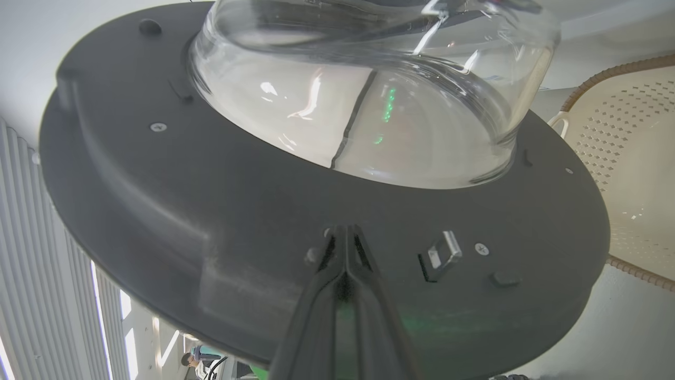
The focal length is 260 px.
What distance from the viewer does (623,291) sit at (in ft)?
1.392

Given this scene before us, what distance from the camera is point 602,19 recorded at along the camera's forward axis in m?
0.302
